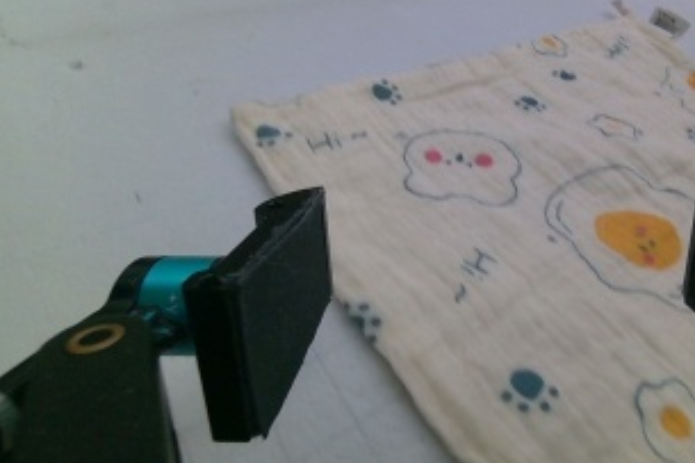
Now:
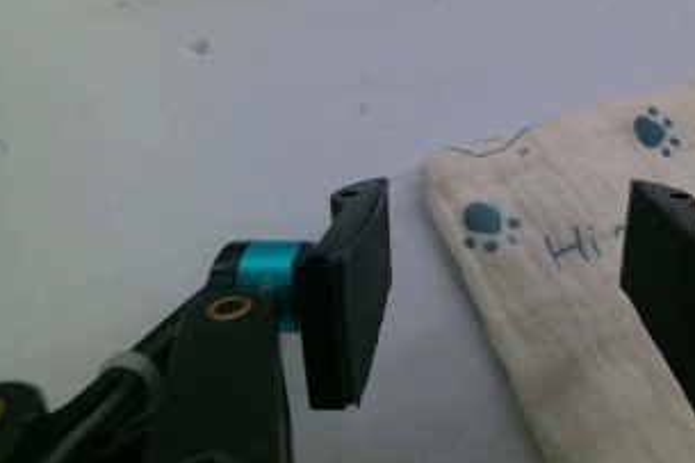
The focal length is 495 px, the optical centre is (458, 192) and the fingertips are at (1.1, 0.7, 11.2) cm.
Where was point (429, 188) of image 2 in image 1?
[235, 121]
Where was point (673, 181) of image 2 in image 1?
[394, 114]
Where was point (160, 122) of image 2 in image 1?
[48, 104]
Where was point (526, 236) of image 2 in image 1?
[295, 138]
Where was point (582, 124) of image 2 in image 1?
[338, 89]
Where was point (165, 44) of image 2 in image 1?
[48, 65]
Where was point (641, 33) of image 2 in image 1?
[385, 45]
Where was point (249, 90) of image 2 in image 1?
[114, 86]
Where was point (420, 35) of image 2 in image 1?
[238, 53]
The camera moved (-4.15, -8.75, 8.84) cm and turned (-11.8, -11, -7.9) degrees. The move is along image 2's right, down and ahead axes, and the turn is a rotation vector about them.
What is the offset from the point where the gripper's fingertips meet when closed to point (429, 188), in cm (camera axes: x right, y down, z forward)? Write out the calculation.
Match in image 1: (235, 121)
Lens distortion: small
Without the rotation = (235, 121) rotated by (11.8, 11, 7.9) degrees = (351, -4)
Shift in y = -4 - 188 = -192 px
Pixels from centre = -4 - 192 = -196 px
Depth = (focal length * move down - pixels from centre * move ahead) / shift = (495 * (-8.75) - (-196) * 8.84) / (-192) = (-4331.25 - (-1732.64)) / (-192) = -2598.61 / (-192) = 13.5 cm
Right of the camera = (x - centre x) * depth / focal length = (429 - 458) * 13.5 / 495 = -0.8 cm
Down from the camera = (y - centre y) * depth / focal length = (188 - 192) * 13.5 / 495 = -0.1 cm
Offset = (right, down, depth) - fingertips = (-0.8, -0.1, 13.5) - (1.1, 0.7, 11.2) = (-1.9, -0.8, 2.3) cm
If I closed now, would that point be between the fingertips? no
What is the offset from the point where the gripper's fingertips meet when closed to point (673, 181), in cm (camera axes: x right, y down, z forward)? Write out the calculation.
Match in image 1: (394, 114)
Lens distortion: small
Without the rotation = (394, 114) rotated by (11.8, 11, 7.9) degrees = (508, 3)
Shift in y = 3 - 181 = -178 px
Pixels from centre = 3 - 192 = -189 px
Depth = (focal length * move down - pixels from centre * move ahead) / shift = (495 * (-8.75) - (-189) * 8.84) / (-178) = (-4331.25 - (-1670.76)) / (-178) = -2660.49 / (-178) = 14.9 cm
Right of the camera = (x - centre x) * depth / focal length = (673 - 458) * 14.9 / 495 = 6.5 cm
Down from the camera = (y - centre y) * depth / focal length = (181 - 192) * 14.9 / 495 = -0.3 cm
Offset = (right, down, depth) - fingertips = (6.5, -0.3, 14.9) - (1.1, 0.7, 11.2) = (5.4, -1.0, 3.7) cm
If I closed now, would that point be between the fingertips? no
